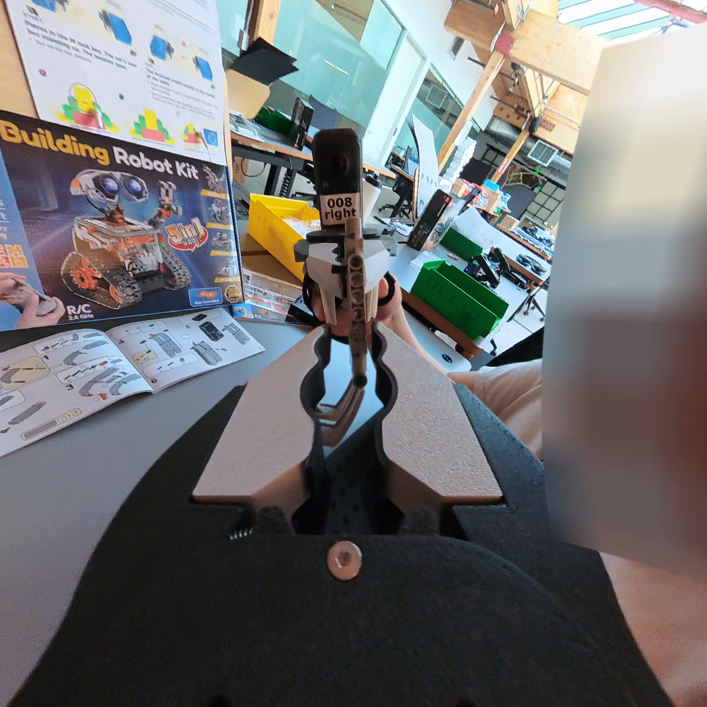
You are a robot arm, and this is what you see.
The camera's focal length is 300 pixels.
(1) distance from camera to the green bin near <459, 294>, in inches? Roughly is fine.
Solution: It's roughly 35 inches from the lens.
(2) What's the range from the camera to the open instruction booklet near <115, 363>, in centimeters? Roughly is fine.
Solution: The depth is 37 centimeters.
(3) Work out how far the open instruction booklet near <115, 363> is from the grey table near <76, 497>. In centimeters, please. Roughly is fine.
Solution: About 16 centimeters.
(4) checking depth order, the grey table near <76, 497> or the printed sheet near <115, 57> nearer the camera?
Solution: The grey table, by the look of it.
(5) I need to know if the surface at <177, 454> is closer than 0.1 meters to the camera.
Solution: Yes.
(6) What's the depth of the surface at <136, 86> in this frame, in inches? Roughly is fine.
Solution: 17 inches or so.
